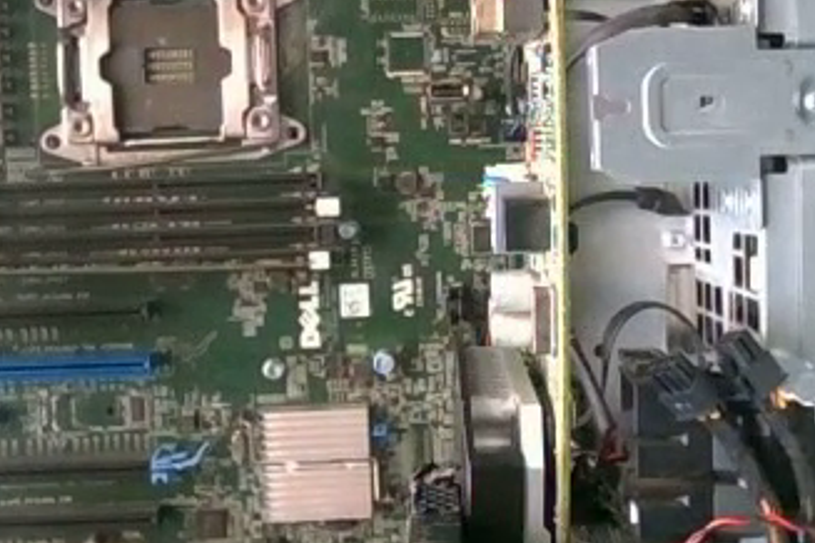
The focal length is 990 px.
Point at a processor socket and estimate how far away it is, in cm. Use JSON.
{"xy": [168, 51], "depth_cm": 38.1}
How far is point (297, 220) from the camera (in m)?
0.384
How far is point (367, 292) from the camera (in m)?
0.388
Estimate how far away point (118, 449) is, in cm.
38.8
